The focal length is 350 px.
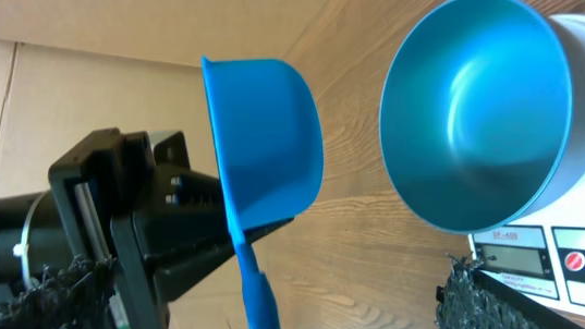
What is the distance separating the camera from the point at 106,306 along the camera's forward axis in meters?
0.092

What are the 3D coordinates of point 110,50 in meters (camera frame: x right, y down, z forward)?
(-0.418, -0.261, 0.785)

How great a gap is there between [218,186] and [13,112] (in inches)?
29.98

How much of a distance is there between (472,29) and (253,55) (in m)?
0.629

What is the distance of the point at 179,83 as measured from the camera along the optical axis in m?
0.878

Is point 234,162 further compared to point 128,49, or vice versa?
point 128,49

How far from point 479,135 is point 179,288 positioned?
27.1cm

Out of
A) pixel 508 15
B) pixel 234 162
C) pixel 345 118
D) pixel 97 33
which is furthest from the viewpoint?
pixel 97 33

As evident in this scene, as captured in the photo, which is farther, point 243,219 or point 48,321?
point 243,219

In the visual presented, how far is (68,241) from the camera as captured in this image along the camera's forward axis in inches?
5.82

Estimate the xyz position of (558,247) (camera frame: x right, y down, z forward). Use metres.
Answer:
(0.195, 0.061, 0.266)

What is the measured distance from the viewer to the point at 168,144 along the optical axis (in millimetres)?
240

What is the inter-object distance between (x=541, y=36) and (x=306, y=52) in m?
0.527

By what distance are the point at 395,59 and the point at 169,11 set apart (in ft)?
1.711

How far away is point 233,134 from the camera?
131 mm

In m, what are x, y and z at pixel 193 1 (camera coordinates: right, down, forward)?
(-0.184, -0.301, 0.634)

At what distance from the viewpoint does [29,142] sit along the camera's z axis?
28.45 inches

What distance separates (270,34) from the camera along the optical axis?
75.1cm

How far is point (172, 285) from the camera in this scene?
15.9 cm

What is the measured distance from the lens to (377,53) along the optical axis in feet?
1.653

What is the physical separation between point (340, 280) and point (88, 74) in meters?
0.699

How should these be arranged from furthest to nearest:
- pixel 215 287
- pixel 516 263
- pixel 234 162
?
pixel 215 287, pixel 516 263, pixel 234 162

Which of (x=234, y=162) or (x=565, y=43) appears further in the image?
(x=565, y=43)
